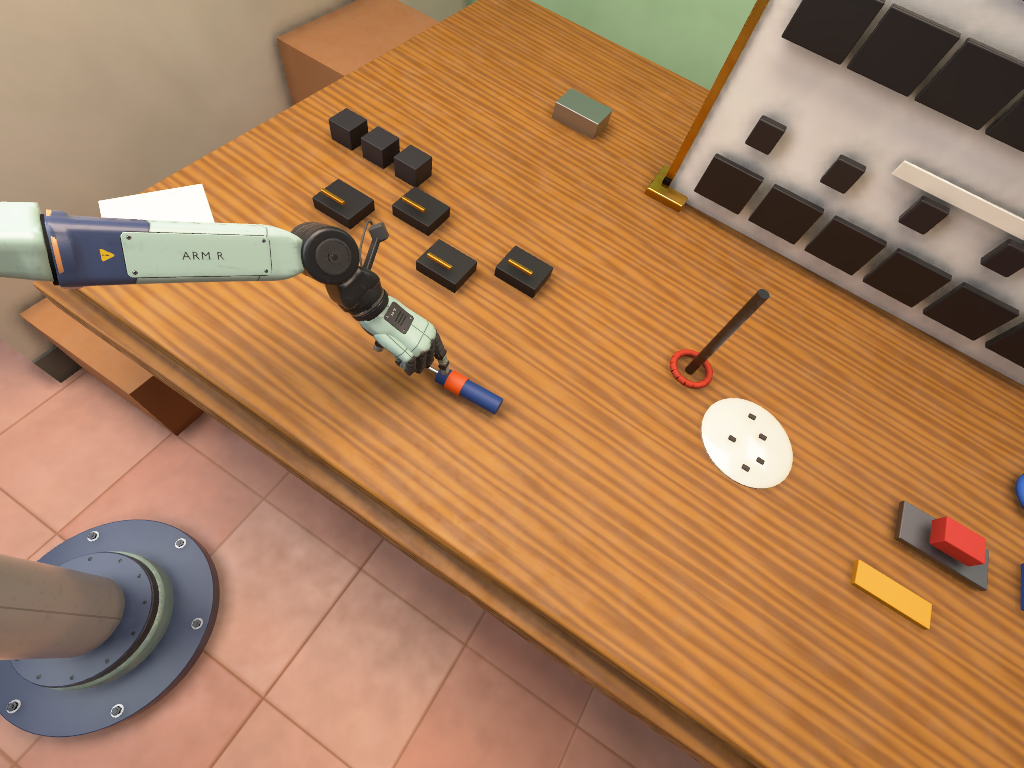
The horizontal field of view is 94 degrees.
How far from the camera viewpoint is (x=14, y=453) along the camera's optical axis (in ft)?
4.481

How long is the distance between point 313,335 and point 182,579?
2.860 feet

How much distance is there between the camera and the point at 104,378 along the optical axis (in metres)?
1.289

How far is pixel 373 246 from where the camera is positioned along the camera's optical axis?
68.9 cm

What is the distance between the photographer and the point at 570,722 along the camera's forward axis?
4.192 ft

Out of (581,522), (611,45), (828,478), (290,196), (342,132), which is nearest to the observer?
(581,522)

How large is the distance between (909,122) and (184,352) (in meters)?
1.338

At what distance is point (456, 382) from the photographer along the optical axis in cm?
82.0

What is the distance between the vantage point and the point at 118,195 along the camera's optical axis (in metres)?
1.337

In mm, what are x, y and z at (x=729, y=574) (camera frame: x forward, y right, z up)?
(774, 351, -307)

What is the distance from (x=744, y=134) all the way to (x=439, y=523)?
100.6 cm

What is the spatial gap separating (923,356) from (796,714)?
2.783 ft

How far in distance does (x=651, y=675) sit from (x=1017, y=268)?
3.332 ft

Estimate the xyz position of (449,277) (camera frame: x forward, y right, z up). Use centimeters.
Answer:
(93.5, -12.2, 20.7)

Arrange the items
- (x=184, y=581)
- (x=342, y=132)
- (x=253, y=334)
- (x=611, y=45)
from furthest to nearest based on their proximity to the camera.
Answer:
(x=611, y=45), (x=184, y=581), (x=342, y=132), (x=253, y=334)

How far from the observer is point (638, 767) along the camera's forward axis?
49.42 inches

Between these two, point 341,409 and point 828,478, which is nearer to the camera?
point 341,409

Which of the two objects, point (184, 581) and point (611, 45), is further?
point (611, 45)

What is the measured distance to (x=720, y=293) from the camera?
1.077 metres

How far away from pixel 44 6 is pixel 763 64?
1477 mm

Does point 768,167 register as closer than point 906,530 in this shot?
No

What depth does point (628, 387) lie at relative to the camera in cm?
91.5

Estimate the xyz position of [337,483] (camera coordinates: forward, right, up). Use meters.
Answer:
(0.789, -0.287, -0.164)
